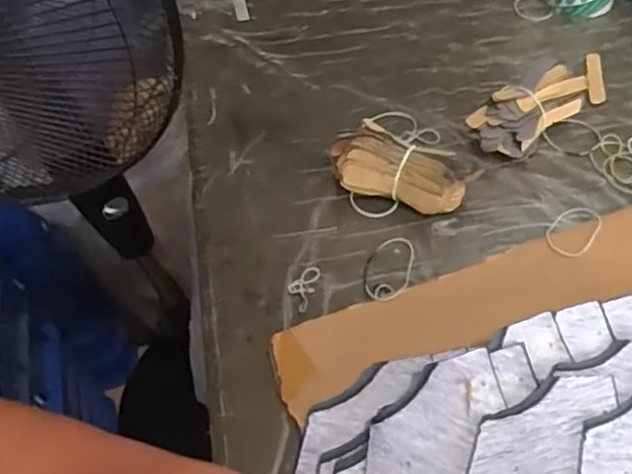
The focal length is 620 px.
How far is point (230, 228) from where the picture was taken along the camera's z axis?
0.55 m

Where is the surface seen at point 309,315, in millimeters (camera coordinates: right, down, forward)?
(-3, 59, 492)

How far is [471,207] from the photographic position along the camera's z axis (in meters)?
0.55

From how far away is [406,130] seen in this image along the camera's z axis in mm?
603

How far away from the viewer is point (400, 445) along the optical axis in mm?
393

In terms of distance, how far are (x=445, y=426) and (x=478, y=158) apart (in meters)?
0.28

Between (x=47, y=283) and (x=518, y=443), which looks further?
(x=47, y=283)

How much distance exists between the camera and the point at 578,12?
0.70 meters

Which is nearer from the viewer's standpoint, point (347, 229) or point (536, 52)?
point (347, 229)

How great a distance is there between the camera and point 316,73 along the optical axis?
0.67 meters

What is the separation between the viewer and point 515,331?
41.1 cm

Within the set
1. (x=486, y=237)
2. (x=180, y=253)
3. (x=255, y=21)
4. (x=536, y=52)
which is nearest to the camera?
(x=486, y=237)

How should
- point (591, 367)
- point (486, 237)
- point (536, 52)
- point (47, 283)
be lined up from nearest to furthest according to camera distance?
point (591, 367) → point (486, 237) → point (536, 52) → point (47, 283)

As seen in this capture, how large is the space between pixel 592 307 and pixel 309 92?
0.37 metres

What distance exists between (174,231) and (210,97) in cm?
31.4

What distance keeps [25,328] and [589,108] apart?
814mm

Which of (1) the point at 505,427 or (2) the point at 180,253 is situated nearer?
(1) the point at 505,427

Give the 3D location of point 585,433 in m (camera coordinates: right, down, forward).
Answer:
(0.164, 0.118, 0.369)

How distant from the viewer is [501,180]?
0.56 m

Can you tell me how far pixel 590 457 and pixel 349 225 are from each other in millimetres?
267

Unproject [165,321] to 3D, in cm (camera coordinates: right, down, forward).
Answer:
(-24.9, 13.8, 111.4)

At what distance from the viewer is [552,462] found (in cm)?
36.9

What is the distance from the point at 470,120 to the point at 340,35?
0.764 ft
